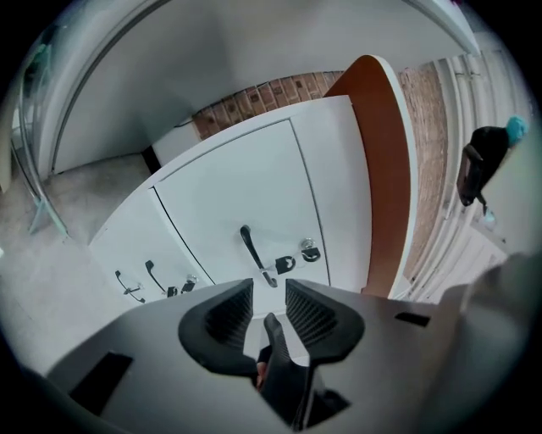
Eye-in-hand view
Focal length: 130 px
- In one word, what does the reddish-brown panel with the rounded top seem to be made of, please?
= Wood
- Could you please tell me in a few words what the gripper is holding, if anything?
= Nothing that can be seen
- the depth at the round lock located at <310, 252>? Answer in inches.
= 6.0
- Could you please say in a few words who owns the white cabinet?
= Can't tell from the photo
